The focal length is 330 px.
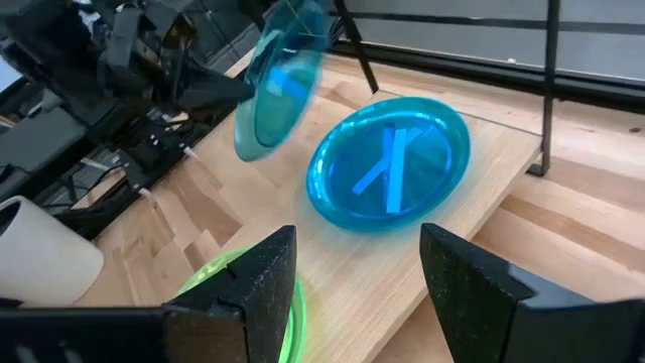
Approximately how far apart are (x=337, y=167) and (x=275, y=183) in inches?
5.41

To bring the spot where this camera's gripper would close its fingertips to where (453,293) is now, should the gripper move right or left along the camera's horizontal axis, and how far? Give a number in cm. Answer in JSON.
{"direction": "right", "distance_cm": 2.0}

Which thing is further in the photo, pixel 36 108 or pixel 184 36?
pixel 36 108

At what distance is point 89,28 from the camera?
31.6cm

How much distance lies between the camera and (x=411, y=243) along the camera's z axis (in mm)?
259

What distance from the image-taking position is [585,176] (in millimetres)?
276

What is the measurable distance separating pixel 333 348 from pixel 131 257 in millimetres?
399

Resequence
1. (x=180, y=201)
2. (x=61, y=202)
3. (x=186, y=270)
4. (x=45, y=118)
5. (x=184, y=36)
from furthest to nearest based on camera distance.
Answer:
(x=45, y=118)
(x=61, y=202)
(x=180, y=201)
(x=186, y=270)
(x=184, y=36)

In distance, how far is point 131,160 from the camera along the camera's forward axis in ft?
2.128

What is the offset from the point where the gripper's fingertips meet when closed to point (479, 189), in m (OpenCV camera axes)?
(0.108, -0.014, 0.153)

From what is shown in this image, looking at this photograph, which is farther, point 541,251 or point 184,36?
point 184,36

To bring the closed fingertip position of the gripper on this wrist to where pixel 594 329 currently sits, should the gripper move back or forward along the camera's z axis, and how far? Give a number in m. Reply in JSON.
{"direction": "back", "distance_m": 0.065}

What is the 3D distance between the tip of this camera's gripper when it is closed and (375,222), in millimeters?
171

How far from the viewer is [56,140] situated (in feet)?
2.733

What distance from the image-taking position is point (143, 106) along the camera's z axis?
1.098 feet

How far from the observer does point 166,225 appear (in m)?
0.506

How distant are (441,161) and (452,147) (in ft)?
0.049

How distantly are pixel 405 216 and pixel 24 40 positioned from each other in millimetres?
364

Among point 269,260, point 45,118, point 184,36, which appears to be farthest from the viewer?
point 45,118

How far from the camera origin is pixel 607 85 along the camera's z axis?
1.001ft

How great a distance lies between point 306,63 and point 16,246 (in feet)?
1.416

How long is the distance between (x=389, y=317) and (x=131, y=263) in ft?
1.390

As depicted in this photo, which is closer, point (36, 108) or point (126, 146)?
point (126, 146)

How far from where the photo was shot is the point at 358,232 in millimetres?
288

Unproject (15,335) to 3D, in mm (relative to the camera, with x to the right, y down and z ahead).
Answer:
(-35, 17, 36)

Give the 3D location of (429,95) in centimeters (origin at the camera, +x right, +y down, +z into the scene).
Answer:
(12.8, -11.4, 42.3)

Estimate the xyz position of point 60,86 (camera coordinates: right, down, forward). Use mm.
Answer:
(-275, -99, 332)
